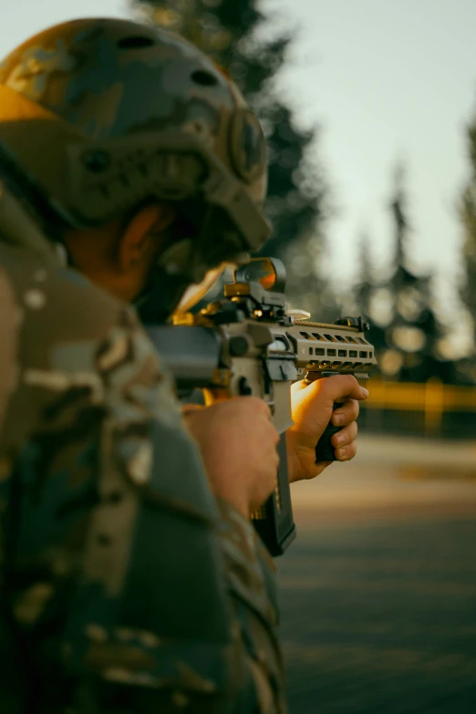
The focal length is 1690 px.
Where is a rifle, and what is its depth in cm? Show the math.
Position in the image: (263, 365)
Edge pixels: (236, 272), (294, 537)
Span in the image = √((294 − 236)² + (537 − 272)²) = 271 px
Real span ≈ 29.0 cm
Distance = focal length × real span ÷ span in the image = 1690 × 29.0 ÷ 271 = 180.8 cm
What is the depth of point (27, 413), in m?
1.177
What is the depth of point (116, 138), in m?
1.367
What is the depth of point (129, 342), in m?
1.201
